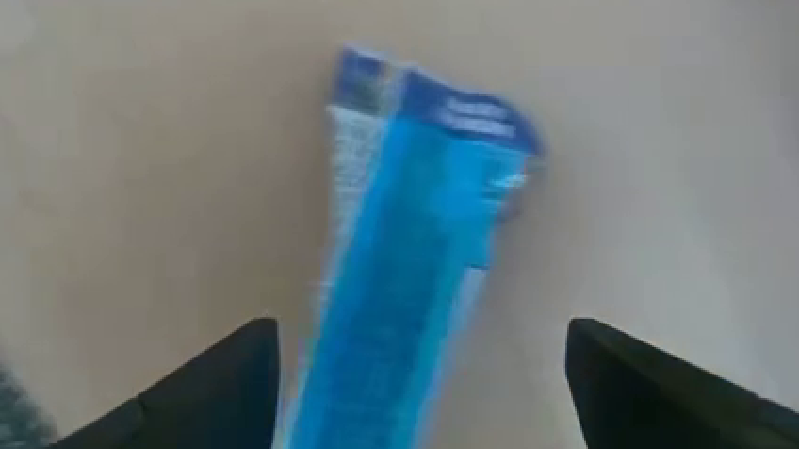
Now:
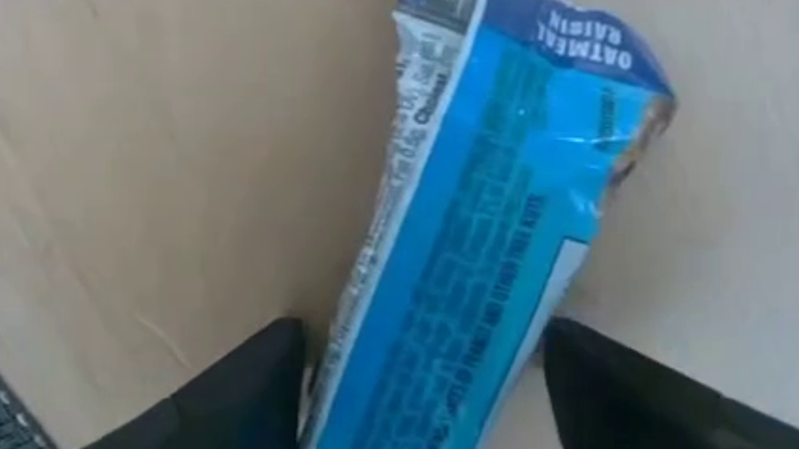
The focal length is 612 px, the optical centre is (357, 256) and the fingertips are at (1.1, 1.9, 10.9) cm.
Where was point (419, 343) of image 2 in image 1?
[365, 351]
